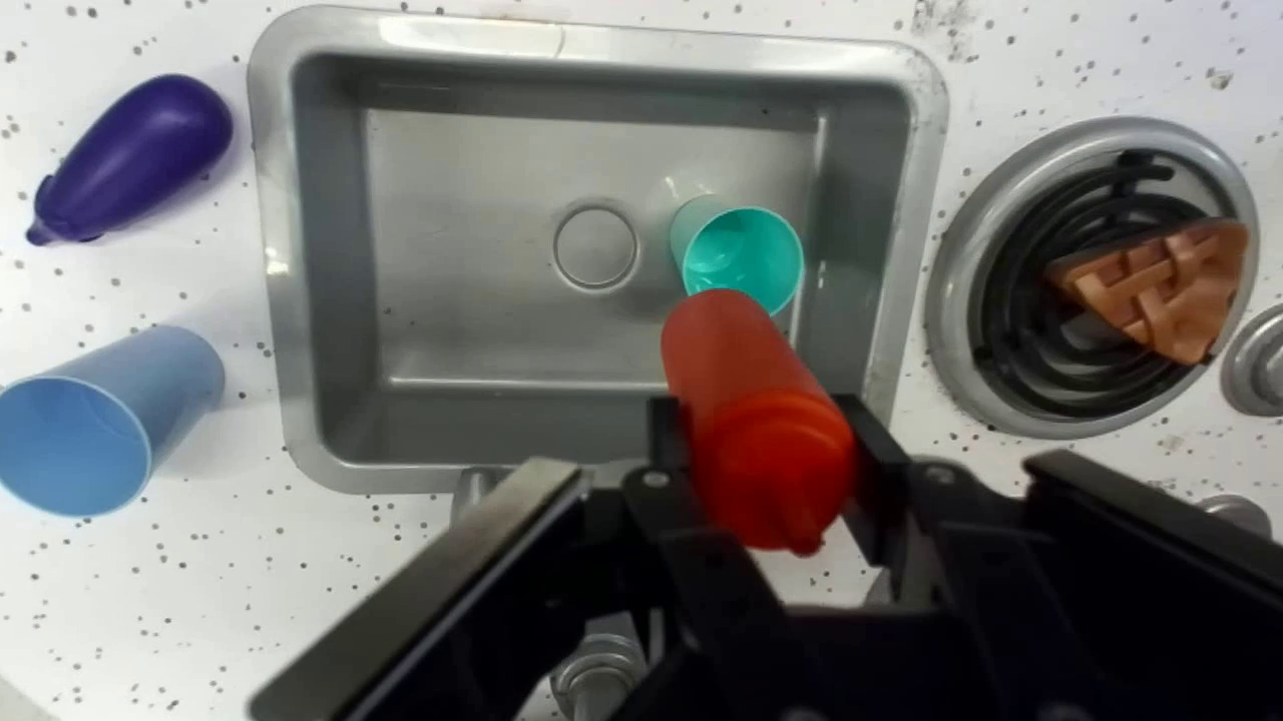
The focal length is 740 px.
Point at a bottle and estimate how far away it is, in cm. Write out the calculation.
Pixel: (753, 407)
Opposite edges: (688, 442), (835, 401)
Apparent size = √((835 - 688)² + (442 - 401)²) = 153 px
Physical size ≈ 3.0 cm
Depth = focal length · physical size / apparent size = 740 · 3.0 / 153 = 14.5 cm
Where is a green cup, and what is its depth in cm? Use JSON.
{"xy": [739, 250], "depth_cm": 30.0}
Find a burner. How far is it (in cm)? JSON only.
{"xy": [1003, 290], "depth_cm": 27.3}
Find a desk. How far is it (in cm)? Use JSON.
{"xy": [120, 600], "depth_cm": 31.5}
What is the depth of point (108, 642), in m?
0.322
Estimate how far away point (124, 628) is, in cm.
32.0
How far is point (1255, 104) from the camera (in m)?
0.275
